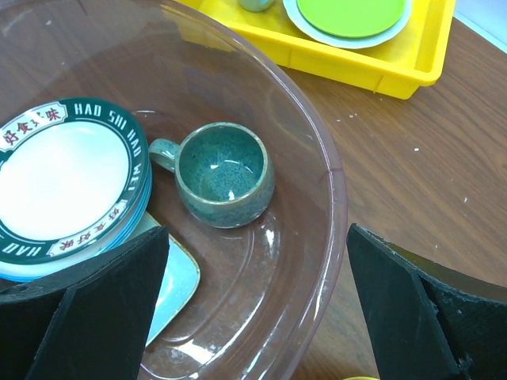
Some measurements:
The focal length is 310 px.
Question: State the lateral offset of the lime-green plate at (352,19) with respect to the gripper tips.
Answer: Right by 12.9 centimeters.

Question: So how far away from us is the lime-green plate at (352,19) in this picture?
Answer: 42.7 centimeters.

